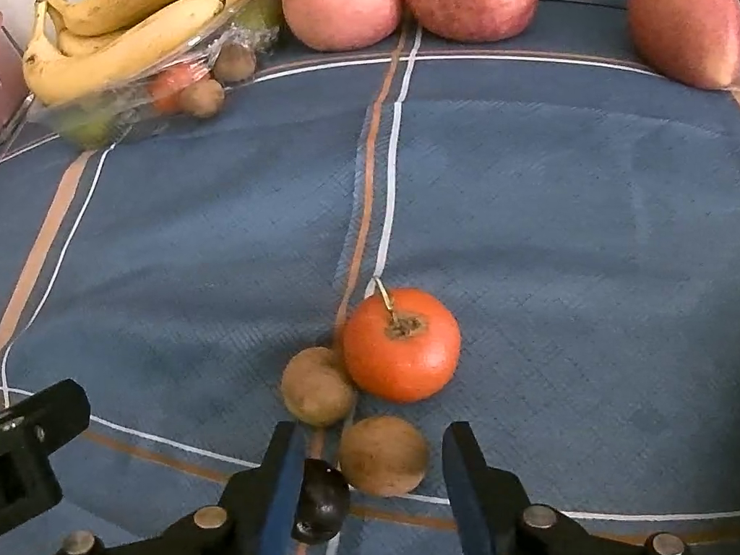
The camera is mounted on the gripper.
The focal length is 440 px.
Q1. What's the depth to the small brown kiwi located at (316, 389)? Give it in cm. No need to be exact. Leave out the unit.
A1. 14

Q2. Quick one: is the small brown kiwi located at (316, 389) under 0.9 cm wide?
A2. No.

